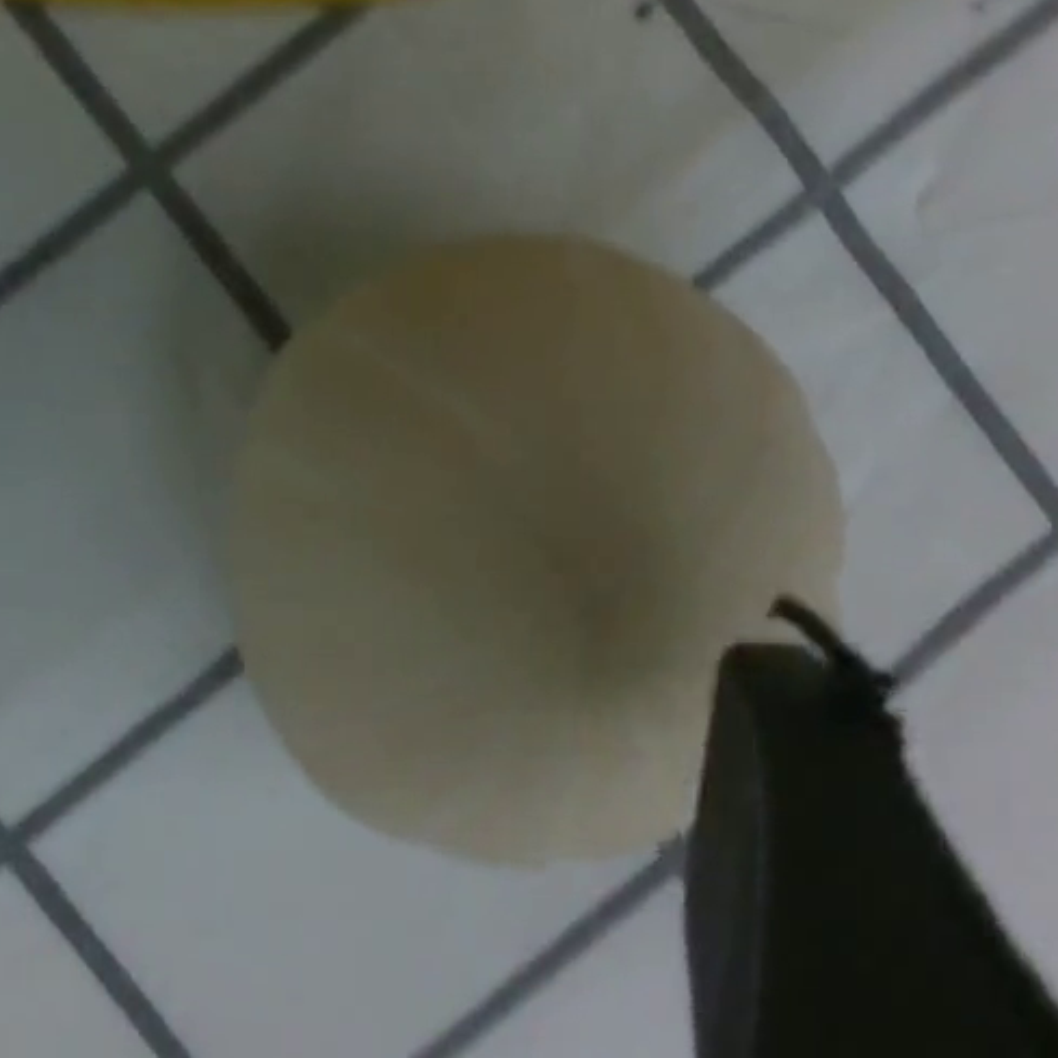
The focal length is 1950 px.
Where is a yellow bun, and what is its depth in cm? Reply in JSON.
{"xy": [537, 487], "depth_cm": 14.7}
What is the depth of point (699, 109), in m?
0.18
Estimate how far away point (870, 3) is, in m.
0.18
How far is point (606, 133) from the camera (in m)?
0.18
